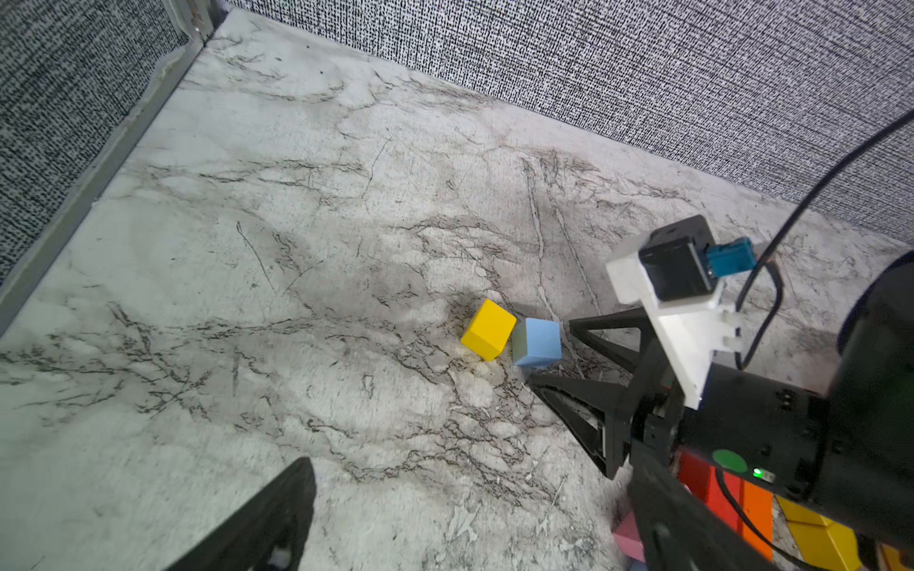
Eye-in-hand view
Operator: Looking at the picture, what's the actual width of the yellow cube at (490, 328) (mm)?
Robot: Measured across, the yellow cube at (490, 328) comes to 29 mm.
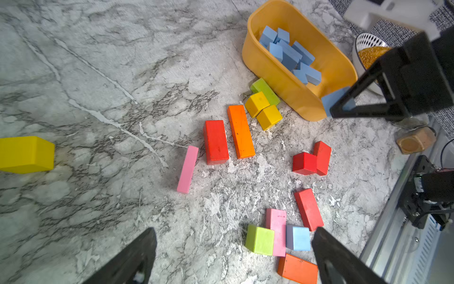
Operator: Looking at the picture, what's the actual width of the green brick at (260, 236) (mm)?
Robot: Measured across, the green brick at (260, 236) comes to 36 mm.
